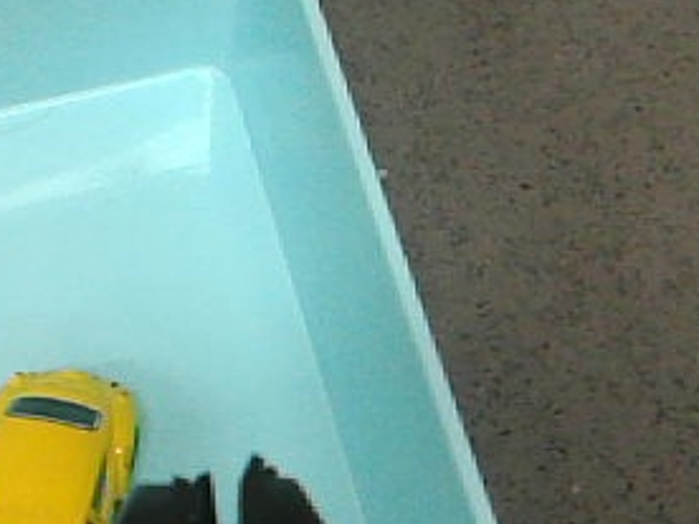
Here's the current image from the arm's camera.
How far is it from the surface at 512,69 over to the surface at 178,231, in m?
0.139 m
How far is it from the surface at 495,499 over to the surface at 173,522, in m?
0.293 m
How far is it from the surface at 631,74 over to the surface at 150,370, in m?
0.207 m
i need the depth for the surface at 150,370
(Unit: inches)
15.6 in
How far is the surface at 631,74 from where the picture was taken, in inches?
18.4 in
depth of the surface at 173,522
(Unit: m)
0.110 m
